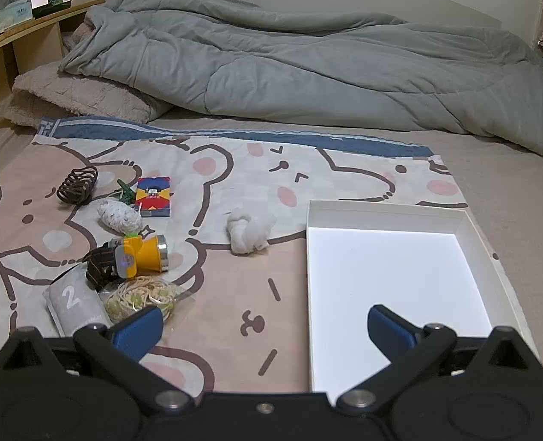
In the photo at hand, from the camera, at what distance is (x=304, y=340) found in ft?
1.143

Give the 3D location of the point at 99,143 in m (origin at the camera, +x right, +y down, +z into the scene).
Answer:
(-0.386, -0.175, 0.631)

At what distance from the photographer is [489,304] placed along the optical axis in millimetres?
362

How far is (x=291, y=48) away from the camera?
79.0cm

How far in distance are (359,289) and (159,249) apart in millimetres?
265

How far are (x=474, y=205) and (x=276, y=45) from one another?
65.9 centimetres

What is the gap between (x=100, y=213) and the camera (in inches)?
17.86

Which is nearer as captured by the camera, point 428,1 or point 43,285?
point 43,285

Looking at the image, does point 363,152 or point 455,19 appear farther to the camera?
point 455,19

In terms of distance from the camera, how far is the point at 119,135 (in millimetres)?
650

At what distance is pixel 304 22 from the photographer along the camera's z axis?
0.894m

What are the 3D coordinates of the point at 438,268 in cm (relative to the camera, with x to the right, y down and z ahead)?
(25.2, 7.1, 43.0)

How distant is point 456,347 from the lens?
75 millimetres

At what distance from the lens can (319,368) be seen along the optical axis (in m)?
0.316

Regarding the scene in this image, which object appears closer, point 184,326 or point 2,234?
point 184,326

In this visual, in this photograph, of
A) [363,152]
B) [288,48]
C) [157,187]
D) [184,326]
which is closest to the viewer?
[184,326]

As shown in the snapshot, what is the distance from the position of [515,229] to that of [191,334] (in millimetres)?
633

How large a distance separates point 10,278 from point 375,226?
581 millimetres

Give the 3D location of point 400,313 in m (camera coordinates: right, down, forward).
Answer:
(0.166, 0.118, 0.373)

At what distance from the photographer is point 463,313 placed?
0.369 m

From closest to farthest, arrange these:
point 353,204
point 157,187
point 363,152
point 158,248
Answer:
1. point 158,248
2. point 353,204
3. point 157,187
4. point 363,152

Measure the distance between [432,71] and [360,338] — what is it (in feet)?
2.547

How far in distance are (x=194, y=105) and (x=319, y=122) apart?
0.316 m
